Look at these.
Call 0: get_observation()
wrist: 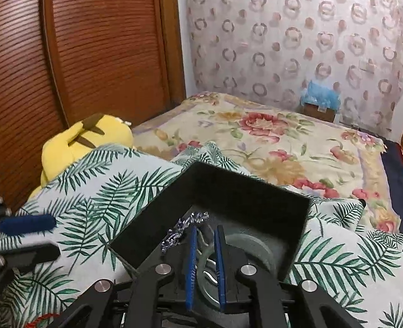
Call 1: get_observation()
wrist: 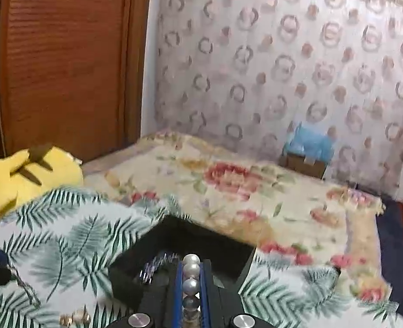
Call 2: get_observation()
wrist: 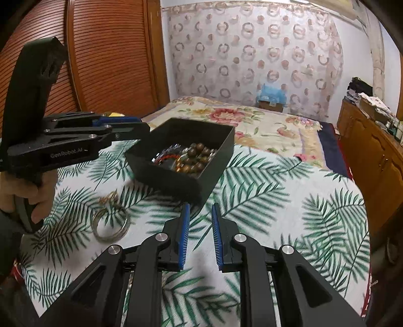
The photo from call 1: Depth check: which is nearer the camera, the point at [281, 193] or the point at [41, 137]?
It looks like the point at [41, 137] is nearer.
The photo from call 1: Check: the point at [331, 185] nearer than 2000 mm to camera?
yes
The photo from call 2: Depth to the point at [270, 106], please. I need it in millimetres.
1545 mm or so.
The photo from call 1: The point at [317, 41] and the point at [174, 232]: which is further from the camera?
The point at [317, 41] is further away.
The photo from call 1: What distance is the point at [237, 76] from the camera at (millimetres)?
About 2064 mm.
